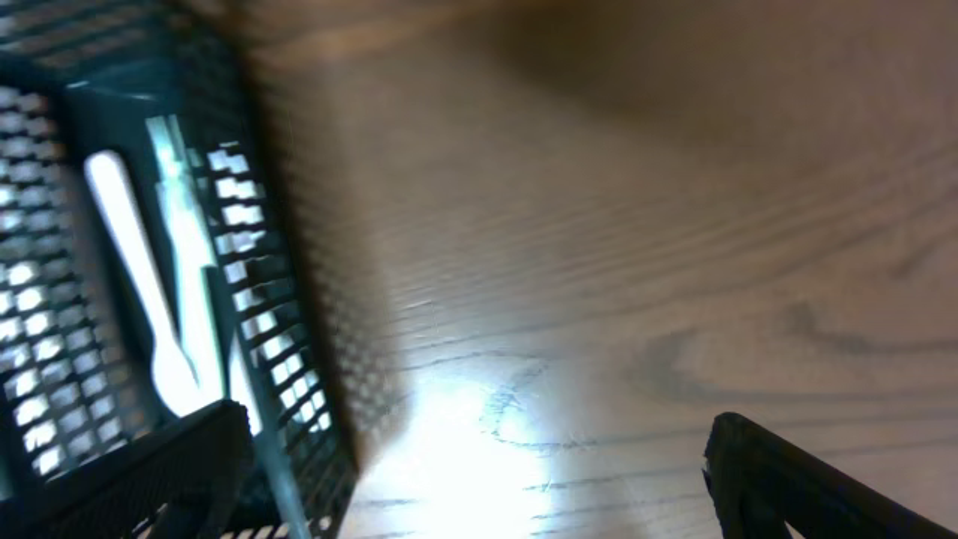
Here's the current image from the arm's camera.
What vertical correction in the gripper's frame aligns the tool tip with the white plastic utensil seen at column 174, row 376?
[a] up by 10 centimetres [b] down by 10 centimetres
b

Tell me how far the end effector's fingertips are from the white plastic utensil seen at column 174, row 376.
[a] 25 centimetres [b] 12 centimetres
a

